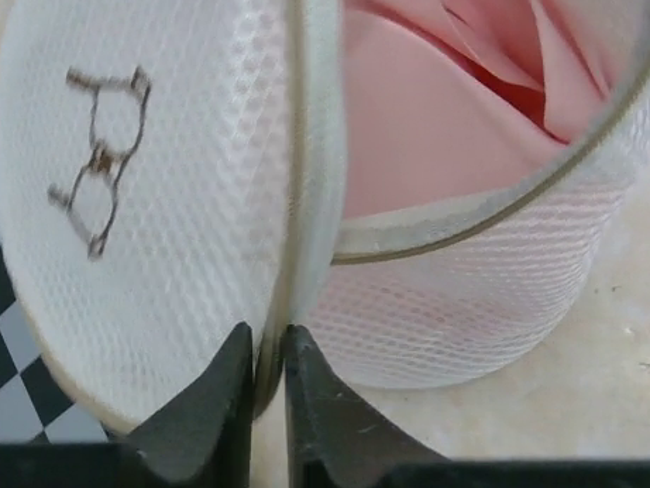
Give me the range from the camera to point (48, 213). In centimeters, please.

19 cm

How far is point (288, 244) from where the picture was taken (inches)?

5 in

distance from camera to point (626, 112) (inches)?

6 in

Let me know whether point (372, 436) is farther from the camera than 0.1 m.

no

